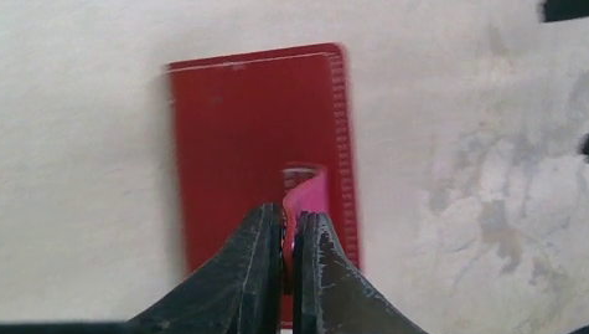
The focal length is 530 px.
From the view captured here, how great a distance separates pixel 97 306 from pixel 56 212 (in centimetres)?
4.0

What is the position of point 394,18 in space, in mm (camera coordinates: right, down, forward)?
(55, -82, 287)

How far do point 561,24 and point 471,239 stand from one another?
170 millimetres

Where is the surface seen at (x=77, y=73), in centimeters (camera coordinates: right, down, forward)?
(-8.5, -3.7, 21.2)

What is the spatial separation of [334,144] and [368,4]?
4.84 inches

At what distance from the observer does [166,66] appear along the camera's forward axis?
0.748 feet

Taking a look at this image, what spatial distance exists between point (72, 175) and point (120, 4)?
7.2 centimetres

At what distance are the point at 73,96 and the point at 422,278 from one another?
19.7 centimetres

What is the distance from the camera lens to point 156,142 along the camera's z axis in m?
0.226

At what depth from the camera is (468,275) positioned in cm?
30.8

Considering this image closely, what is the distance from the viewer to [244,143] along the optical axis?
8.04 inches

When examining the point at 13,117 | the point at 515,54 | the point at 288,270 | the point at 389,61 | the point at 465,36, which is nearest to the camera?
the point at 288,270

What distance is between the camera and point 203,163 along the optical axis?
0.215 metres

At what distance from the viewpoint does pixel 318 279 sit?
94 millimetres

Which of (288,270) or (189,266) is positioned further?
(189,266)

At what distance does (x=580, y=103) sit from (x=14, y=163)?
349 mm

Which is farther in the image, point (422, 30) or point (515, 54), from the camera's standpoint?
point (515, 54)

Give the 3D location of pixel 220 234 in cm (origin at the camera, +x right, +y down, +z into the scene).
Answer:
(-3.0, 2.7, 21.9)

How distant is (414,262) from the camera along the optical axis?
0.949ft

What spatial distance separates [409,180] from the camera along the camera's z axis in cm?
28.9

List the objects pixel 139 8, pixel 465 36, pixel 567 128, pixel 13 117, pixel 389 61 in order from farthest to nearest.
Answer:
pixel 567 128
pixel 465 36
pixel 389 61
pixel 139 8
pixel 13 117

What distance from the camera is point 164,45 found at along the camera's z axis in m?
0.228

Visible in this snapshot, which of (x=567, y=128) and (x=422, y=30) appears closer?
(x=422, y=30)
